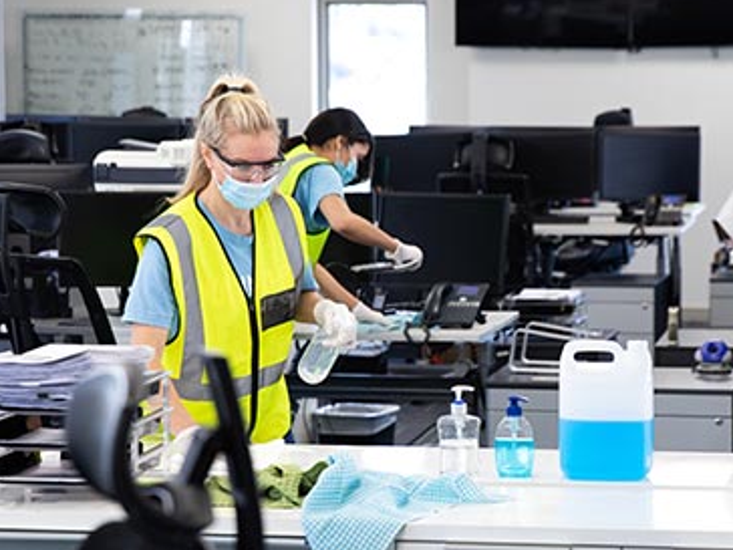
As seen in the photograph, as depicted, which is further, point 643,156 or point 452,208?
point 643,156

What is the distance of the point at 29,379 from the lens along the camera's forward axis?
3073mm

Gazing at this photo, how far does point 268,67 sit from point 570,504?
408 inches

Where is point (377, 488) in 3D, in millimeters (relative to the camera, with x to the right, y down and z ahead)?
(18, 335, 3021)

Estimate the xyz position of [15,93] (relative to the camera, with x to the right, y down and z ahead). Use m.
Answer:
(-2.42, -1.25, 13.40)

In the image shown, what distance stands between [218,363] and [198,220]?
1.89 m

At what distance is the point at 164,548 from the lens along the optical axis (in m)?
1.71

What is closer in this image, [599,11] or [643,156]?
[643,156]

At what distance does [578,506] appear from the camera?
3.03m

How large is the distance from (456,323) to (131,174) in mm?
1641

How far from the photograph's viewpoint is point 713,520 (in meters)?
2.87

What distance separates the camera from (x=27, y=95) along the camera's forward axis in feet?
43.7

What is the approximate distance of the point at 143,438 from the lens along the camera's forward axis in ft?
10.6

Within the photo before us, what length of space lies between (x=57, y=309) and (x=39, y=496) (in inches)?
83.3

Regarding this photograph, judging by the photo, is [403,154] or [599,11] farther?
[599,11]

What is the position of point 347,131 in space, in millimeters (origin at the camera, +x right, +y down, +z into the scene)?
(-60, -451, 6066)

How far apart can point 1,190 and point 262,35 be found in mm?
7785

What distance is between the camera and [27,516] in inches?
117

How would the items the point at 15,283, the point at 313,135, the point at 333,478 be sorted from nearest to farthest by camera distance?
the point at 333,478, the point at 15,283, the point at 313,135

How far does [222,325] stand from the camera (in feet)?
11.6

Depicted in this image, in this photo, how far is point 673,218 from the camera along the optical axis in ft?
31.3

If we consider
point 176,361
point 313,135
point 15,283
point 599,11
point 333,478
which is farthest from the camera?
point 599,11

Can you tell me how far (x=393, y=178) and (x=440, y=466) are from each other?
6.14m
